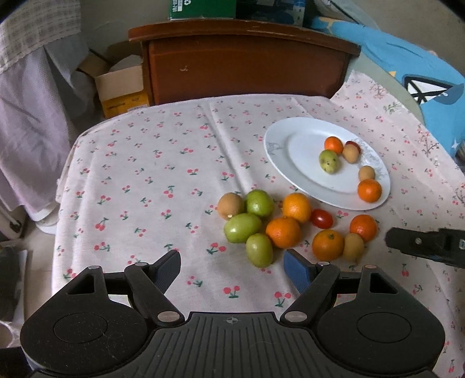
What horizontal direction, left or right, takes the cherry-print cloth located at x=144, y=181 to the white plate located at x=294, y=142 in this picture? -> Right
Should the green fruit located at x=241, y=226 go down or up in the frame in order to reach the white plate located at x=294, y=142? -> Up
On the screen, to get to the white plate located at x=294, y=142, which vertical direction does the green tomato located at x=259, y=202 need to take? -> Up
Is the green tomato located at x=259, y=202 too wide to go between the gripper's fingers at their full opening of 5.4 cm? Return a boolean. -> False
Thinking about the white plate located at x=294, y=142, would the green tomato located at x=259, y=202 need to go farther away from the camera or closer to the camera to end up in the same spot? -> Farther
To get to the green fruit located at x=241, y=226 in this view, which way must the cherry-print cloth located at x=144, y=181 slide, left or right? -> Right
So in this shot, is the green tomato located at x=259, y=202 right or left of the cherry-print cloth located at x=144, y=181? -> Right
